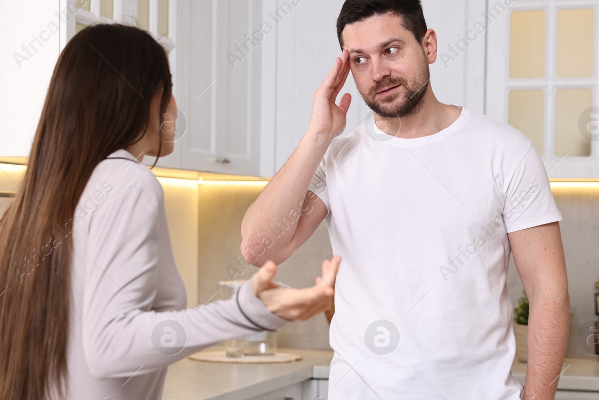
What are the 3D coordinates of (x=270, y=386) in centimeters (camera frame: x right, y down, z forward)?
(-8, 52, 228)

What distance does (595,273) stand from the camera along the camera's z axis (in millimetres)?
2928

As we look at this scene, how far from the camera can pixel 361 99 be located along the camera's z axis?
2.78m

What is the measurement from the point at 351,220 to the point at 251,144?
137 cm

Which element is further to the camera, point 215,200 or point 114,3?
point 215,200

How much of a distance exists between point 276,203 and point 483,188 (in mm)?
365

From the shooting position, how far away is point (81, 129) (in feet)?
3.09

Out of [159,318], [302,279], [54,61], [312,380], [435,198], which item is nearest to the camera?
[159,318]

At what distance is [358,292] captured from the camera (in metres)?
1.46

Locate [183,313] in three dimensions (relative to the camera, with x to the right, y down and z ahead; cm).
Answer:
(-12, 11, 82)

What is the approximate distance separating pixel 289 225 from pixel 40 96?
2.38ft

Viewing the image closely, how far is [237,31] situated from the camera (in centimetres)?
271

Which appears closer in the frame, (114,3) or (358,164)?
(358,164)

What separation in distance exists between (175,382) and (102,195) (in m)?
1.43

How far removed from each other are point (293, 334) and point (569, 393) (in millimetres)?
1064

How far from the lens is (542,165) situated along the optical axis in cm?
148

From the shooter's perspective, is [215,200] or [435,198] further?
[215,200]

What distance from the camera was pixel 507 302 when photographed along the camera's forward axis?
57.5 inches

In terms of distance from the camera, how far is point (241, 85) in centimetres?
274

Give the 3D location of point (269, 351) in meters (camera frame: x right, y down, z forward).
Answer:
(-0.10, 0.52, 2.80)

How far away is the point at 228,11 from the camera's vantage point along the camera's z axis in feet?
8.70

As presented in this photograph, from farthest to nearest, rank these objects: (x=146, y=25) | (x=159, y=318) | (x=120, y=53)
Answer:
1. (x=146, y=25)
2. (x=120, y=53)
3. (x=159, y=318)

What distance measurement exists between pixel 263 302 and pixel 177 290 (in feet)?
0.72
